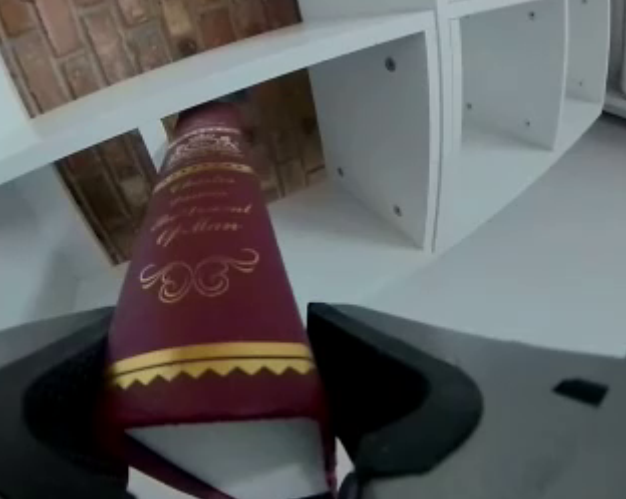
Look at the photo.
[request] Need depth of pixel 77,73 from the camera. In cm, please. Roughly is fine. Number only.
[reply] 29
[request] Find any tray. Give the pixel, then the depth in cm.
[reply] Tray not visible.
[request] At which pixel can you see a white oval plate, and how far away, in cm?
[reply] Not found.
[request] what depth is pixel 161,423 at
In cm, please. Roughly is fine. Number only.
[reply] 4
